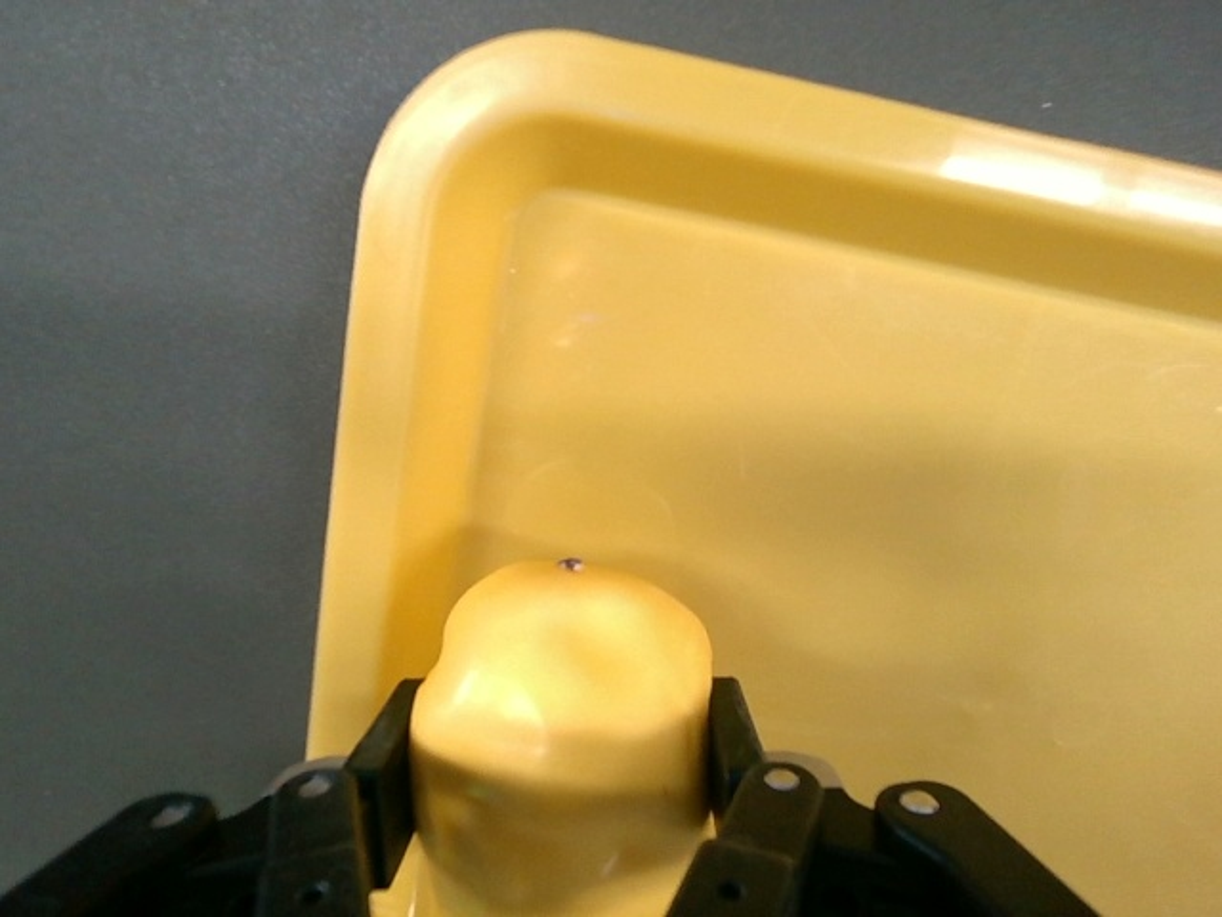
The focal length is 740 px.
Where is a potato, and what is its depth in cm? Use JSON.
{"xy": [558, 713], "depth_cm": 12.5}
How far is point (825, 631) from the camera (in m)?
0.189
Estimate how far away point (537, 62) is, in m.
0.138
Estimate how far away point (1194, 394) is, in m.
0.178
